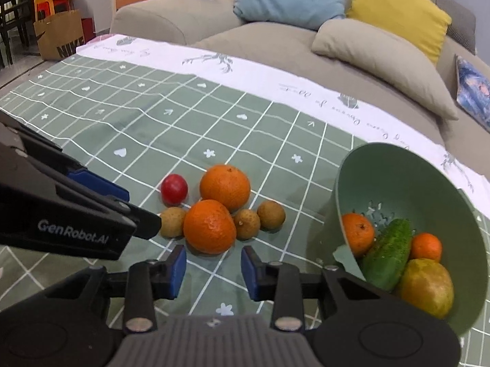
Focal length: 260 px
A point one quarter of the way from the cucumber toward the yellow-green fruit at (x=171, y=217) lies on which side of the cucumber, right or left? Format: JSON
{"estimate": "left"}
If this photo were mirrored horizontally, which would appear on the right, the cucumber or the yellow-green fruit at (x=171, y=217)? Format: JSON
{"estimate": "the yellow-green fruit"}
